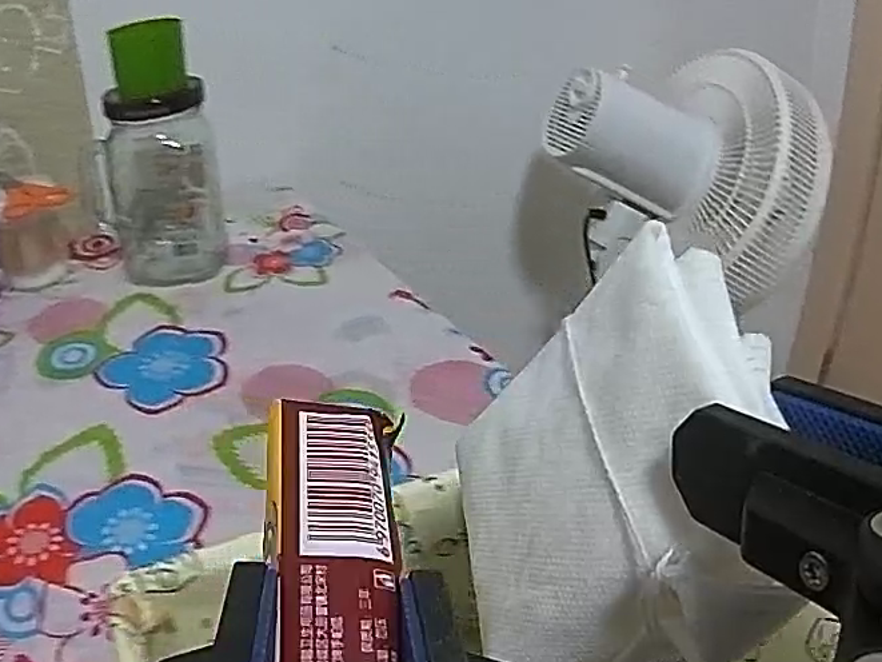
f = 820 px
Prompt: Which has the larger distance to the camera, the green lid or the barcode? Reply in plain English.
Response: The green lid sits farther back.

Prompt: 2.7 centimetres: is the barcode wider than that? (Y/N)
Response: N

